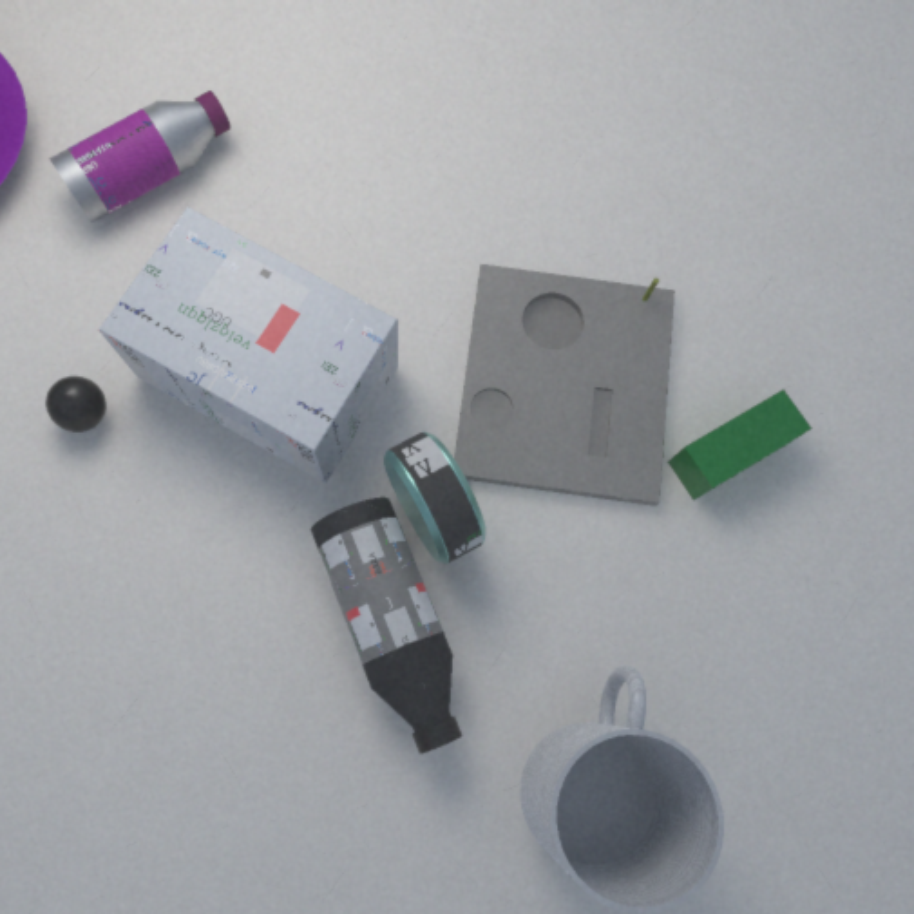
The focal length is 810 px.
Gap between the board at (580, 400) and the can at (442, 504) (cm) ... 0.7
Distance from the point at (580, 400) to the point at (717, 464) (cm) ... 10.6
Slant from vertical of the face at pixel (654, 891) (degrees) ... 0
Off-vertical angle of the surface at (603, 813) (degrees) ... 90
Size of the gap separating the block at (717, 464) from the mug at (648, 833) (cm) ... 14.1
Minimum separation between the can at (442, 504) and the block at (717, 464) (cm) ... 15.3
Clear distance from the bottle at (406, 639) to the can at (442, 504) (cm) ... 0.7
